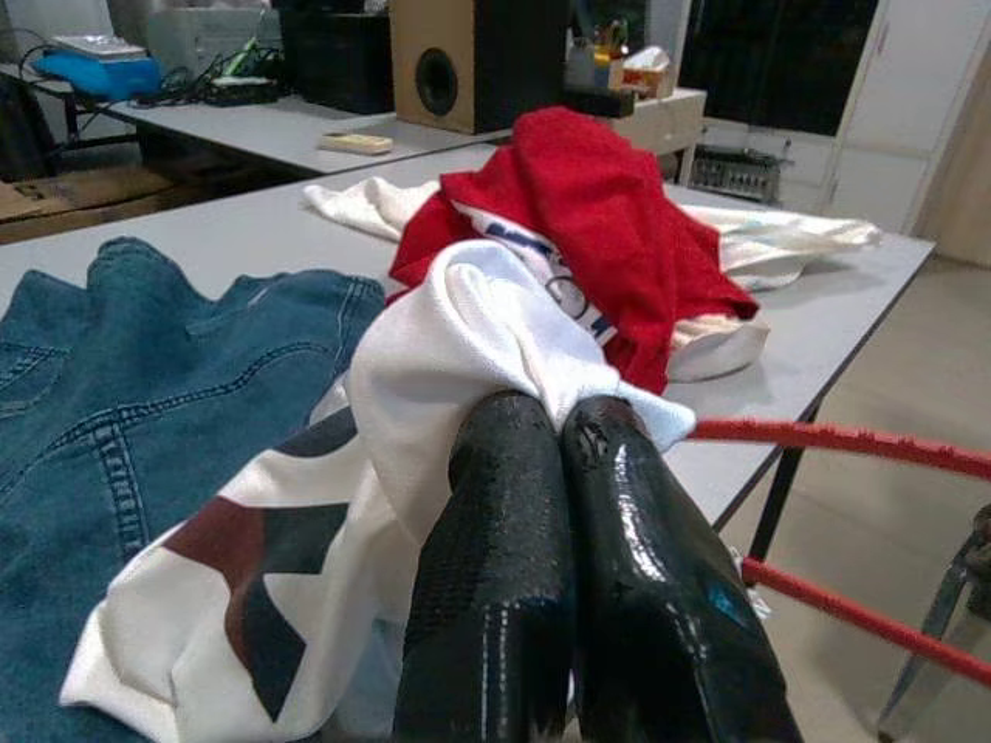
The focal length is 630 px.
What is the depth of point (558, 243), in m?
0.465
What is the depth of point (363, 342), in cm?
10.6
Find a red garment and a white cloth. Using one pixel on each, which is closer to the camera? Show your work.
Red garment: pixel (569, 178), depth ≈ 49.1 cm
White cloth: pixel (480, 332), depth ≈ 9.5 cm
Depths: 9.5 < 49.1
Closer to the camera: white cloth
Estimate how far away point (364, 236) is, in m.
0.686
